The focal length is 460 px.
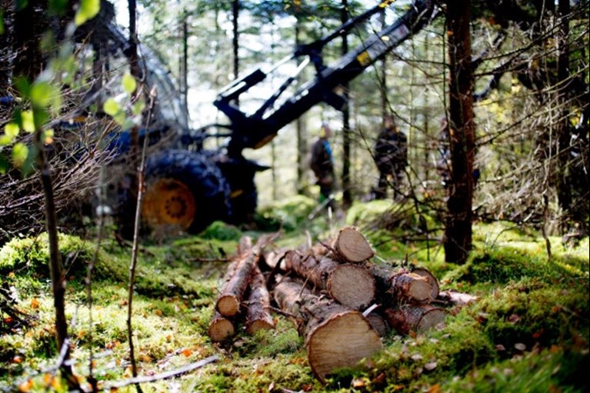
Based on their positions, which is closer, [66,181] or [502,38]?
[66,181]

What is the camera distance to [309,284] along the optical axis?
234 inches

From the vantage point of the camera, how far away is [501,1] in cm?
632

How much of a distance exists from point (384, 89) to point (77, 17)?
472 centimetres

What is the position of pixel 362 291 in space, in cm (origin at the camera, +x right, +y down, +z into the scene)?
(69, 98, 470)

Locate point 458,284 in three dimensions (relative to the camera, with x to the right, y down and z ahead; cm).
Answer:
(199, 108, 559)

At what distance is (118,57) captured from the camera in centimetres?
778

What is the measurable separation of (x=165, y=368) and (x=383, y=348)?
6.51ft

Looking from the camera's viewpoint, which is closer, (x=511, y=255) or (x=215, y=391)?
(x=215, y=391)

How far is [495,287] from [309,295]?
203cm

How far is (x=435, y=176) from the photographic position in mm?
8633

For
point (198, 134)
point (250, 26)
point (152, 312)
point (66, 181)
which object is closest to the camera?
point (66, 181)

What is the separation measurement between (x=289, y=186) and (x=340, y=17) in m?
22.0

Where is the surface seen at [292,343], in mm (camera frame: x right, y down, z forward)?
(-23, 1443, 4516)

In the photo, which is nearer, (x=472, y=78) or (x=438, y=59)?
(x=472, y=78)

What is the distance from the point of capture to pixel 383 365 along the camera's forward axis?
3.40 metres

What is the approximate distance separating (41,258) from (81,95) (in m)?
2.10

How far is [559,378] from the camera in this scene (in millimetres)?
2715

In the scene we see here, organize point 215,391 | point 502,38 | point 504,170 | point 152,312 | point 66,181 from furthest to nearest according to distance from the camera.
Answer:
point 504,170
point 502,38
point 152,312
point 66,181
point 215,391

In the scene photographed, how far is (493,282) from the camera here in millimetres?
5516

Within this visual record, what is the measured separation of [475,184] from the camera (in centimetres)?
698

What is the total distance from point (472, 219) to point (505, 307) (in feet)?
9.84

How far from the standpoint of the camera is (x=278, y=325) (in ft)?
17.6
